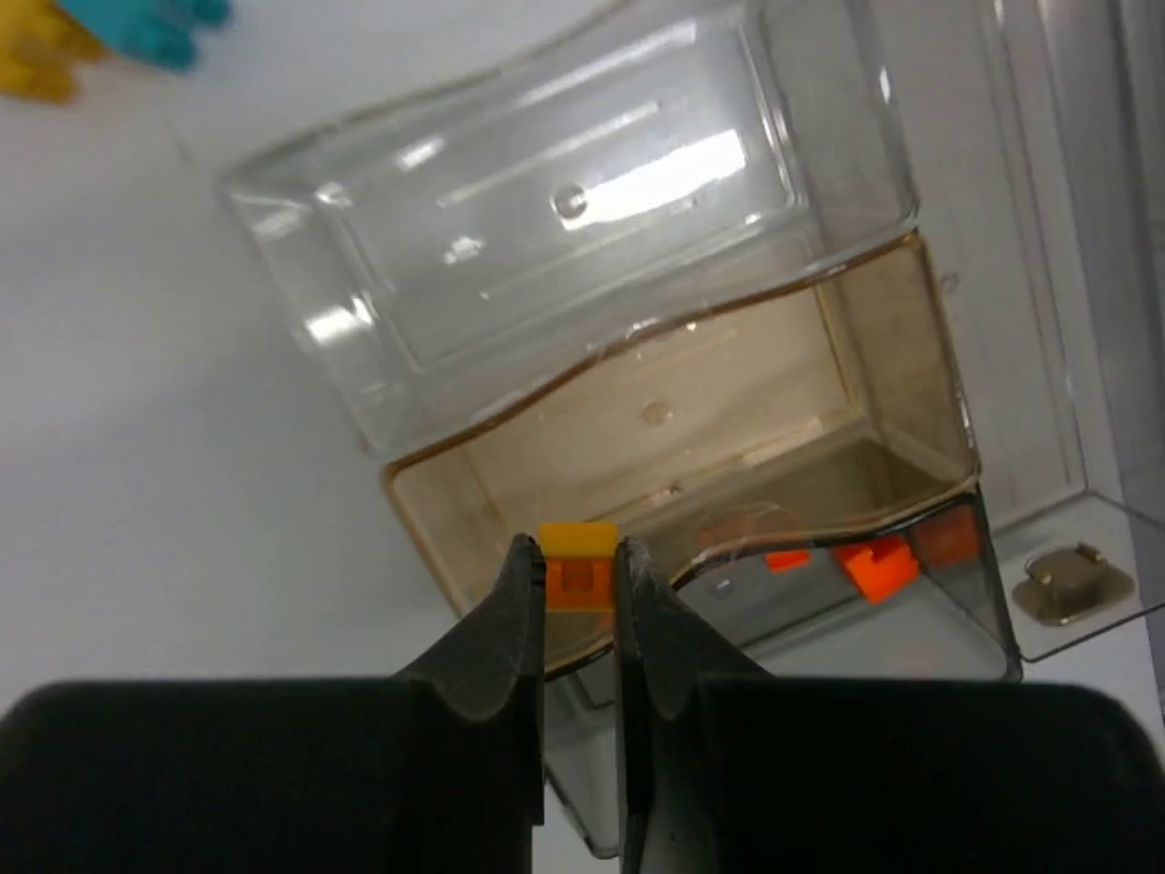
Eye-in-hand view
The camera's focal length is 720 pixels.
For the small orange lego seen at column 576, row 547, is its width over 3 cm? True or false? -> False.
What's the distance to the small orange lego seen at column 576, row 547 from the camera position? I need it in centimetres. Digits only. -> 13.2
